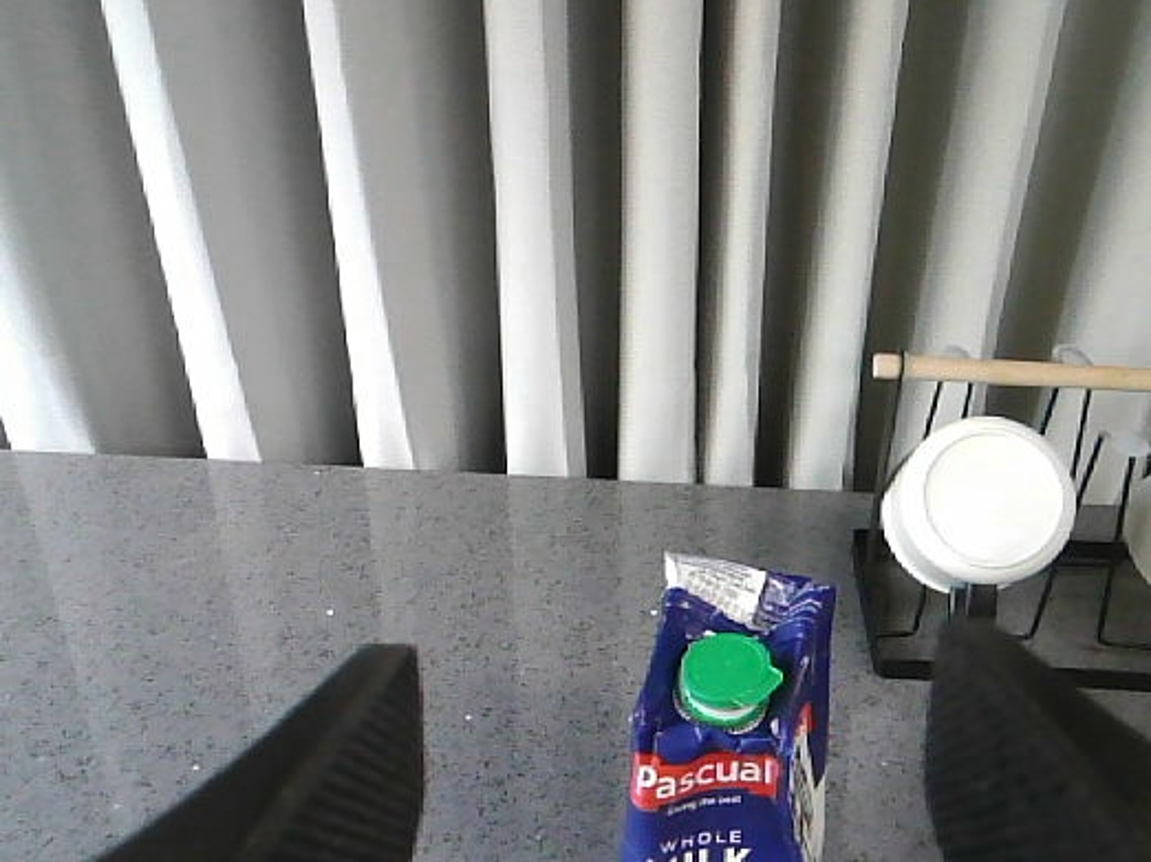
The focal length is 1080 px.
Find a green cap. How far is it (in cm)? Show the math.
Location: (728, 682)
Edge pixels: (680, 668), (772, 691)
Size in pixels = sqrt((772 - 680)^2 + (691 - 668)^2) = 95 px
True size: about 3.2 cm
Distance from the camera = focal length * true size / size in pixels = 1080 * 3.2 / 95 = 36.4 cm
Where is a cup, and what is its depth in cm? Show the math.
Location: (977, 505)
Edge pixels: (939, 431), (1014, 581)
Size in pixels = sqrt((1014 - 939)^2 + (581 - 431)^2) = 168 px
True size: about 8.4 cm
Distance from the camera = focal length * true size / size in pixels = 1080 * 8.4 / 168 = 54.0 cm
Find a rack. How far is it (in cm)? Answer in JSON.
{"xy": [905, 611], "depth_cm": 67.7}
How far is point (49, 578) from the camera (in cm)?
67.4
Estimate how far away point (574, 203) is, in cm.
71.2
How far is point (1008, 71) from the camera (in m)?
0.638
